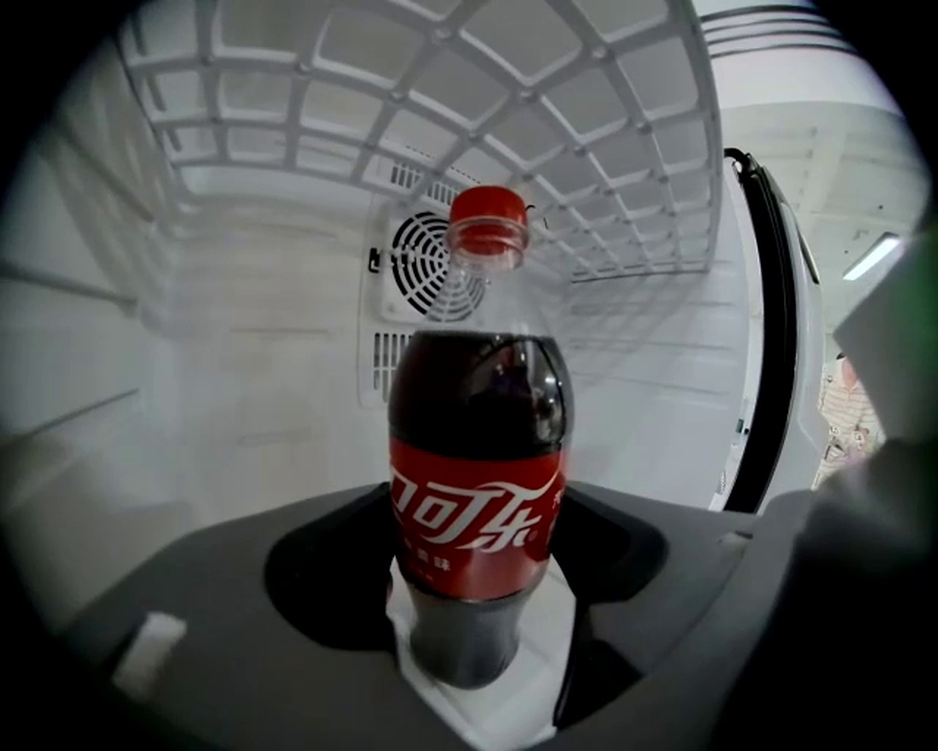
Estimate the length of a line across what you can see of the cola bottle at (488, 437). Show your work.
Physical span ≈ 4.5 cm
Opposite edges: (390, 437), (569, 437)
Span in the image = 569 - 390 = 179 px
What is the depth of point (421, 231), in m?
0.131
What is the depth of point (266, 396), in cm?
9.6
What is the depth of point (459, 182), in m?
0.098
